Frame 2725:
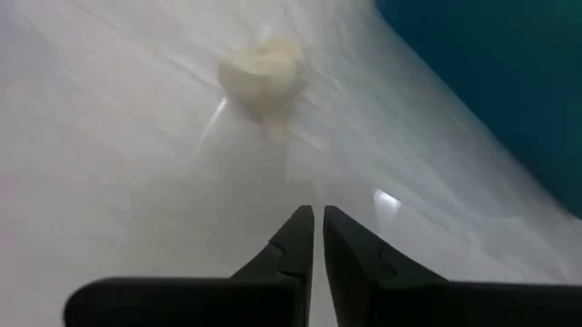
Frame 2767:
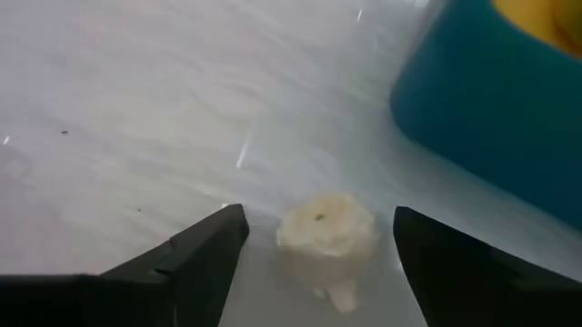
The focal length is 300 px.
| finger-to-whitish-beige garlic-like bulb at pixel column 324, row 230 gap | 0.015m. |
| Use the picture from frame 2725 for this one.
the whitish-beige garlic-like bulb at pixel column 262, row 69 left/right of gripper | Left. |
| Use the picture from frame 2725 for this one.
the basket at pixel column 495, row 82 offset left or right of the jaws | Right 0.065m. |
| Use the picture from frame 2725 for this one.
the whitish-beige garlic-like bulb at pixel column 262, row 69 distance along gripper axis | 0.036m. |
